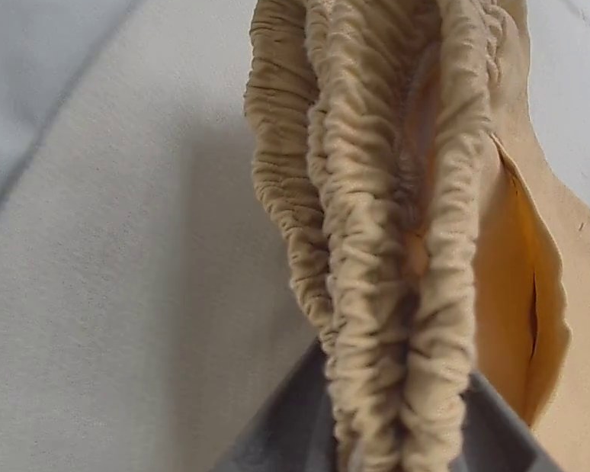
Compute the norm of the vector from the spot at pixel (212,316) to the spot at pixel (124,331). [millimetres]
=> 25 mm
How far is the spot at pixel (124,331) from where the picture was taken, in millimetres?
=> 106 mm
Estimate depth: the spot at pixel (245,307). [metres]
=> 0.127 m
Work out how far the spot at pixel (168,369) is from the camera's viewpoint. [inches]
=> 4.4 in
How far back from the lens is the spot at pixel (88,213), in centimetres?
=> 10.1 cm
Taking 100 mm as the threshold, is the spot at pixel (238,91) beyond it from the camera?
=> Yes
